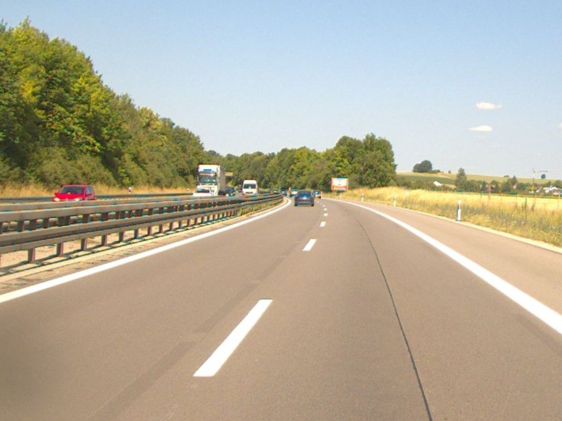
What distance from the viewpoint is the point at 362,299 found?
1439 cm

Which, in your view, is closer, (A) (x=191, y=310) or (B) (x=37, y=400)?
(B) (x=37, y=400)

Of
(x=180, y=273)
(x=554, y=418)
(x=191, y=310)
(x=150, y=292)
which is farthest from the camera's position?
(x=180, y=273)

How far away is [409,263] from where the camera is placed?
2093cm

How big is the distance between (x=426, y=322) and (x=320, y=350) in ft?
7.91

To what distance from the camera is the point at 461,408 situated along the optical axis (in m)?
7.25

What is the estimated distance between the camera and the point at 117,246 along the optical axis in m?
26.4

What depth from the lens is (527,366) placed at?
8.94 metres

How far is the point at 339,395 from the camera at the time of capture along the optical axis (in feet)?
25.4

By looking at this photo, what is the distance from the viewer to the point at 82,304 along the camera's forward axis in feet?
45.5

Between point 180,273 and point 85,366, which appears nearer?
point 85,366

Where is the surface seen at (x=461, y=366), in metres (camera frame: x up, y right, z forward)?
(-1.28, 1.55, 8.96)

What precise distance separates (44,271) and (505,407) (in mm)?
13062

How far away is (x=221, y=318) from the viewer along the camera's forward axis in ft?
40.4

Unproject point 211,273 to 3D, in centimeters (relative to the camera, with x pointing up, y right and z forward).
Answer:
(-107, -123, 1913)

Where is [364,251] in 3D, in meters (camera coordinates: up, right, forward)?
(-0.95, 2.02, 25.19)

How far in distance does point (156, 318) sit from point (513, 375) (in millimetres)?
5165

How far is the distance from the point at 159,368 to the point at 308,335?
7.68ft

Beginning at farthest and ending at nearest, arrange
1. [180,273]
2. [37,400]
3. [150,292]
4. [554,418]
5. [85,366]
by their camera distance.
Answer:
[180,273]
[150,292]
[85,366]
[37,400]
[554,418]

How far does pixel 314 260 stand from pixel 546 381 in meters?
14.0

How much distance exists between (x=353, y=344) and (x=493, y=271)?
924 centimetres

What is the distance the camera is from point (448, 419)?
6909 millimetres

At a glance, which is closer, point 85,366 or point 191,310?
point 85,366
